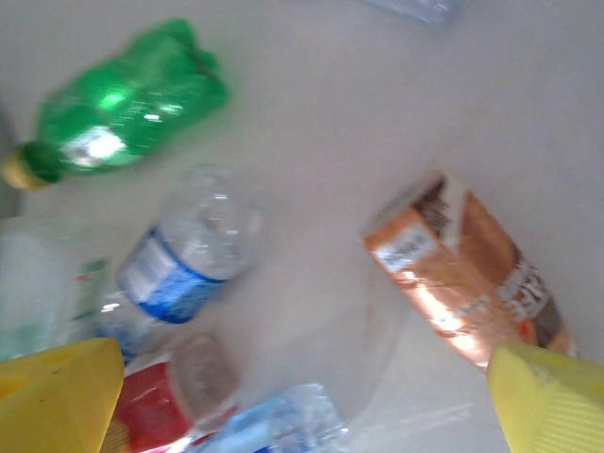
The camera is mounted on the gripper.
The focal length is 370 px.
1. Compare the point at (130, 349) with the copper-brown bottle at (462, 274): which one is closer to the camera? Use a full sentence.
In this photo, of the point at (130, 349) and the copper-brown bottle at (462, 274), the one closer to the camera is the copper-brown bottle at (462, 274).
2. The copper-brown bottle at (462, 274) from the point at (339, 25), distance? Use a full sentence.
In the real scene, the copper-brown bottle at (462, 274) and the point at (339, 25) are separated by 170 mm, point to point.
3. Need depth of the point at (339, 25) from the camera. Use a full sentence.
Along the camera's viewing axis, the point at (339, 25) is 233 mm out.
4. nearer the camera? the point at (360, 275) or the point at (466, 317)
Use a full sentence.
For the point at (360, 275) versus the point at (466, 317), closer to the camera is the point at (466, 317).
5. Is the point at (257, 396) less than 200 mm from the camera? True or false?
False.
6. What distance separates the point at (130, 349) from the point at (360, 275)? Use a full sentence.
Measured point to point, the point at (130, 349) and the point at (360, 275) are 151 mm apart.
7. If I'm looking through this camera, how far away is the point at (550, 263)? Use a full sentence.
In this image, the depth of the point at (550, 263) is roughly 206 mm.
